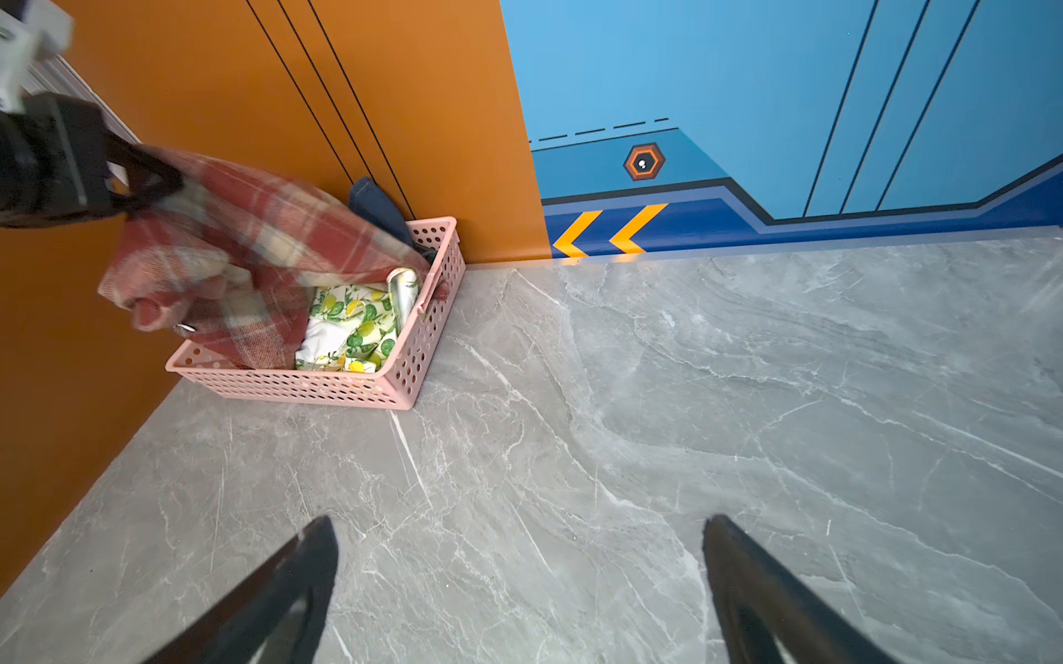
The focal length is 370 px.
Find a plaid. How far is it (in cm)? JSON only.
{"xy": [223, 261], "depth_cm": 33.5}
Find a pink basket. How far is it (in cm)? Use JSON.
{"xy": [389, 388], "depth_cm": 39.9}
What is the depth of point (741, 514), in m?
0.298
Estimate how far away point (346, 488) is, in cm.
39.9
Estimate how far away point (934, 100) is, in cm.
35.6
